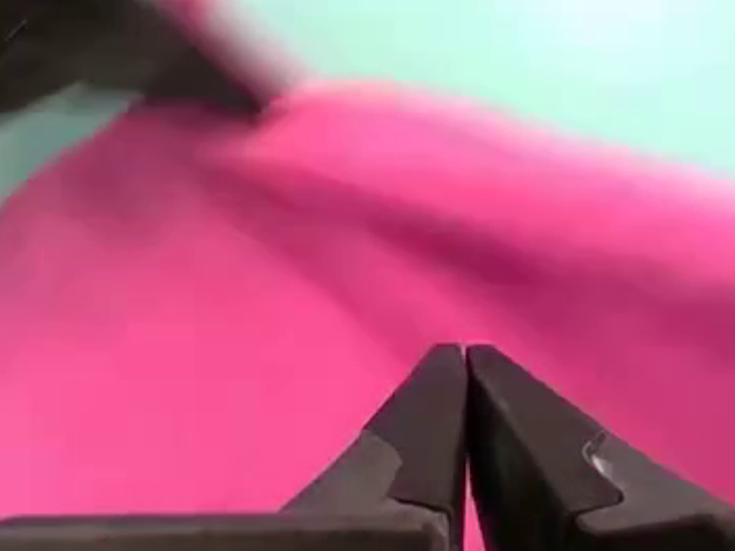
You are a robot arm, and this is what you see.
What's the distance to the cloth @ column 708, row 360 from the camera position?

6.8 in or so.

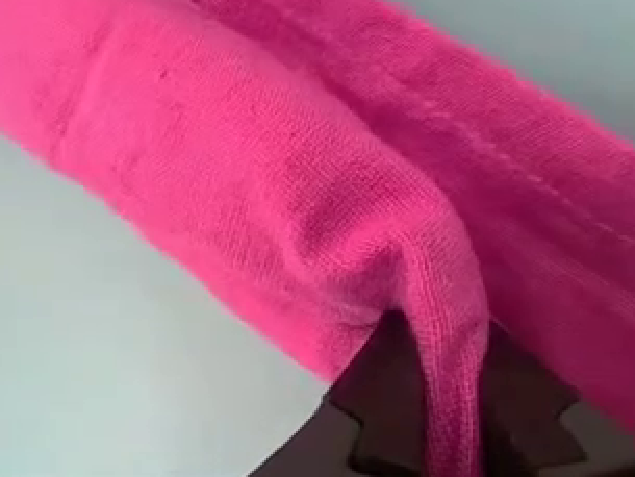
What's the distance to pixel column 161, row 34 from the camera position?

5.2 in or so.

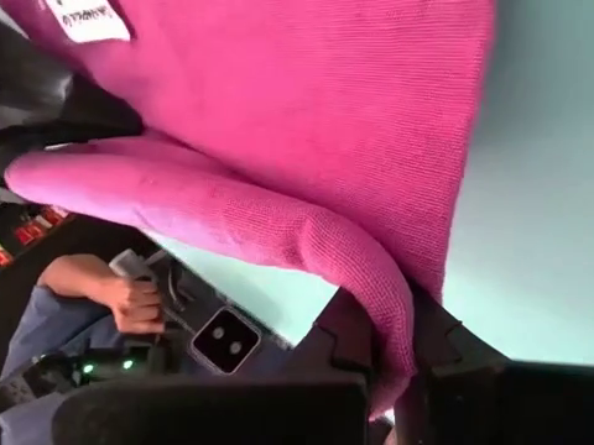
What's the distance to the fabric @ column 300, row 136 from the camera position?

5.4 in or so.

